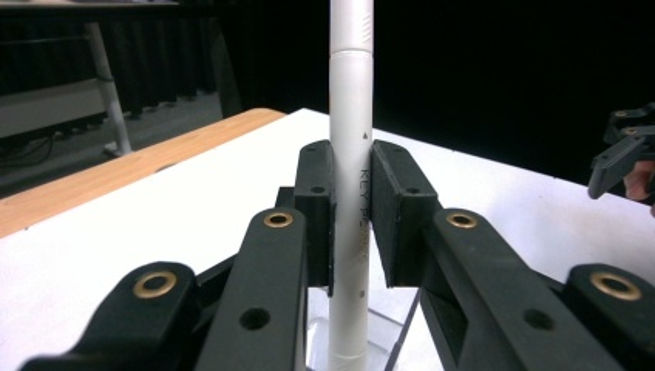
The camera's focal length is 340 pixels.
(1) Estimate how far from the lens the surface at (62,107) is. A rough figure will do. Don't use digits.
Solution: one hundred forty-two centimetres
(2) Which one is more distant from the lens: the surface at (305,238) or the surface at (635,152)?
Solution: the surface at (635,152)
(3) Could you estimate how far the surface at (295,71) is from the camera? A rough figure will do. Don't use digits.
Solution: one hundred three centimetres
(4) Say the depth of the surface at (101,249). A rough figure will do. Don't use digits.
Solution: twenty-six centimetres
